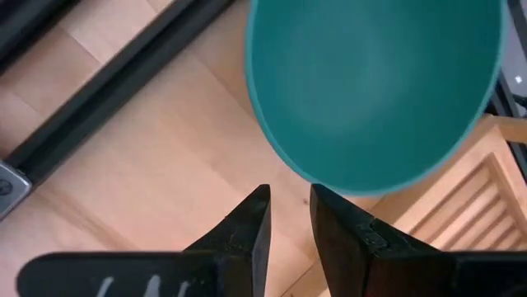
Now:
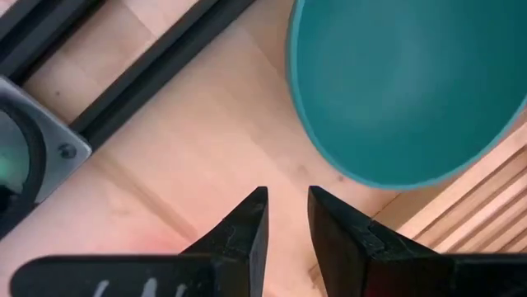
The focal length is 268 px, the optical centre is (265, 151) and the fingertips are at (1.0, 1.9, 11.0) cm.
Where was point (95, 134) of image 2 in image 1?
[37, 167]
